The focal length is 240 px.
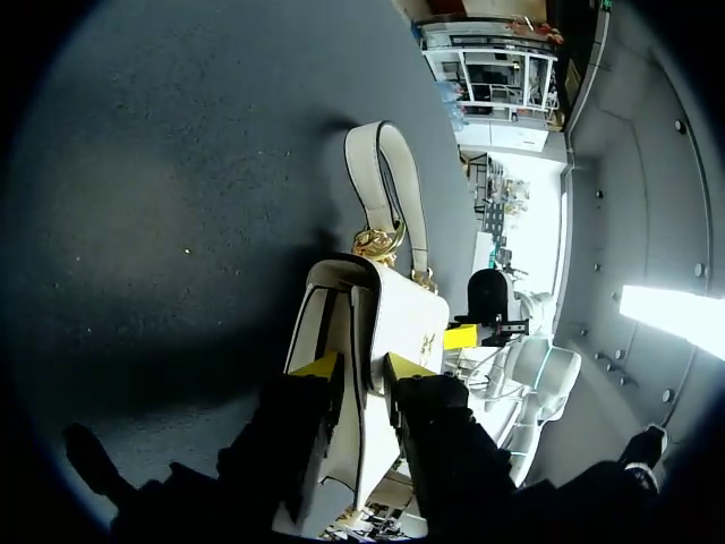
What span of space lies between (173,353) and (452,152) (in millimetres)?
532

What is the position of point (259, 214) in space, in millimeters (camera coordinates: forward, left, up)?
(91, 42, 23)

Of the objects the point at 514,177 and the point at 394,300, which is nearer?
the point at 394,300

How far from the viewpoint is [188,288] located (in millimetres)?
67

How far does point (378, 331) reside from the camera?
108 millimetres

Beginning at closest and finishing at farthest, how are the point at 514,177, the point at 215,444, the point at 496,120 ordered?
the point at 215,444 → the point at 496,120 → the point at 514,177

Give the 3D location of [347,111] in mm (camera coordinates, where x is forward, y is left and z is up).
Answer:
(126, 9, 99)

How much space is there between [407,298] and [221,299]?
9.9 cm

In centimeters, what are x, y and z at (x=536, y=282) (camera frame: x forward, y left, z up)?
(406.6, -365.2, -25.7)

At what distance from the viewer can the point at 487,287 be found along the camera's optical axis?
33.1 centimetres

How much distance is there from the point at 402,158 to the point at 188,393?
191mm

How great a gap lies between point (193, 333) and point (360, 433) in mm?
84

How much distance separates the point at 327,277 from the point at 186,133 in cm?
9.1

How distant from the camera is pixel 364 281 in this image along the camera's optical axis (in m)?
0.11

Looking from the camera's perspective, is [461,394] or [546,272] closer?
[461,394]

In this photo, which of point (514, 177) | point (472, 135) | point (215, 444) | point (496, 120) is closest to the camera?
point (215, 444)

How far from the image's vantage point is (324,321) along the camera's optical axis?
0.11m

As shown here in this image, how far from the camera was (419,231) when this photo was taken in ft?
0.76

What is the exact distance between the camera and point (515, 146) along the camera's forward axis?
3.60 meters

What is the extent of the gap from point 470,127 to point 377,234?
462.6cm

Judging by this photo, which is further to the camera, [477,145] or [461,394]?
[477,145]

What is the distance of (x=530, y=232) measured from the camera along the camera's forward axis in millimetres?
4081

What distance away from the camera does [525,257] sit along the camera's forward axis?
4173mm
